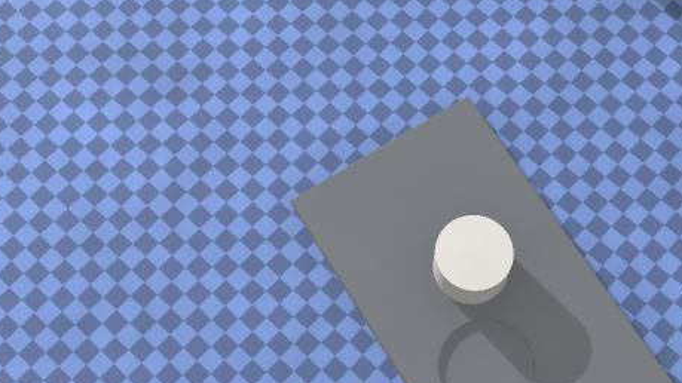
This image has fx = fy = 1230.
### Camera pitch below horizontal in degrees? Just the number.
71

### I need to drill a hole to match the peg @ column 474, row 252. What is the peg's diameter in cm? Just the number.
3.9

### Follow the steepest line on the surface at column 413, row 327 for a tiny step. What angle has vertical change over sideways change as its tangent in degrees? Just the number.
0

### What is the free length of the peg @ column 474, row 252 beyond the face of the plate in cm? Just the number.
2.7

